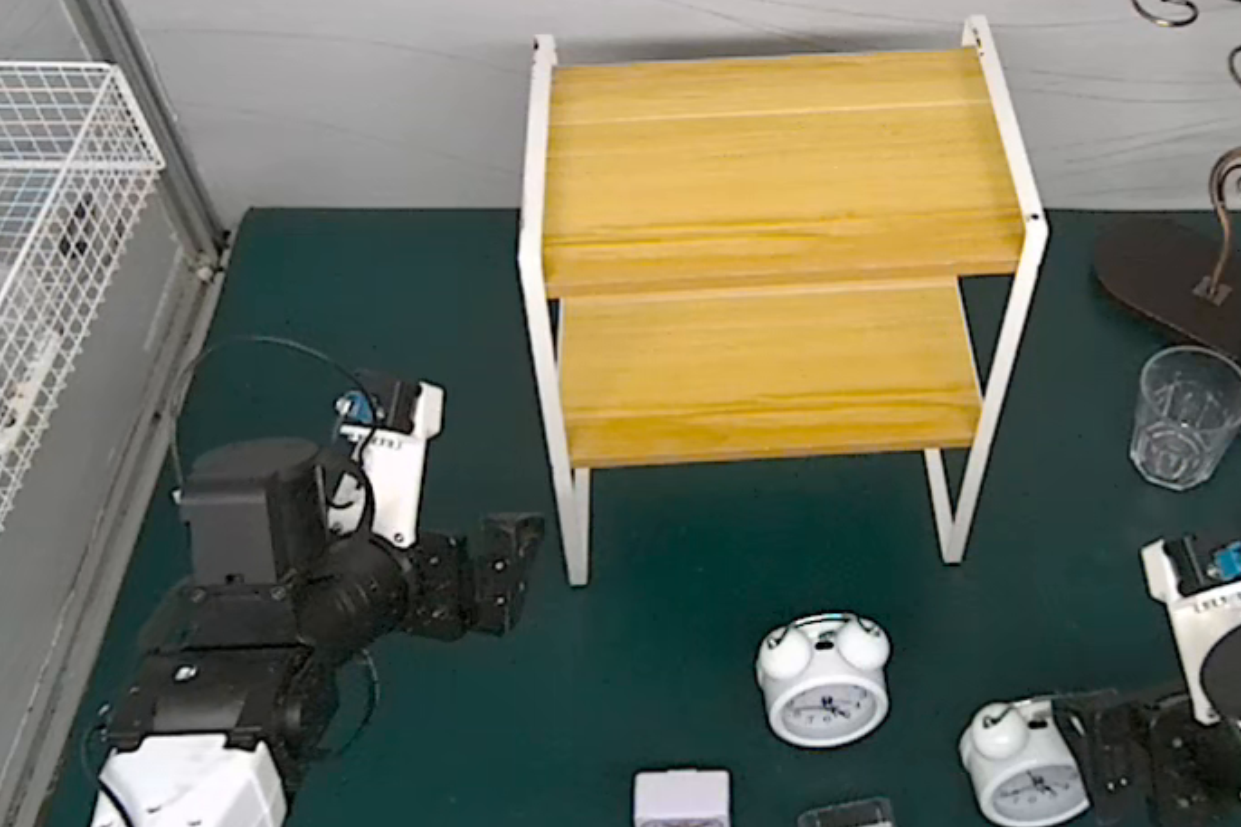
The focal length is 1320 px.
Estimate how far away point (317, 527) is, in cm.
64.3
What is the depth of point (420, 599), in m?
0.724
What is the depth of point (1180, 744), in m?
0.648
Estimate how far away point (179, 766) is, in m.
0.535
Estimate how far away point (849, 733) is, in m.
0.896
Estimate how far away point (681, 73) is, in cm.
86.5
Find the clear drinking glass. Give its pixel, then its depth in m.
(1193, 400), 1.066 m
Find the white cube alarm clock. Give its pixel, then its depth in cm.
(682, 817), 83.7 cm
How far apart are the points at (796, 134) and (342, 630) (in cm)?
39.1
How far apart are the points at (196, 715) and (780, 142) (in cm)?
45.9
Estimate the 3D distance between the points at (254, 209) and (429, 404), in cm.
62.0
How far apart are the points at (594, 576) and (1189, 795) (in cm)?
49.1
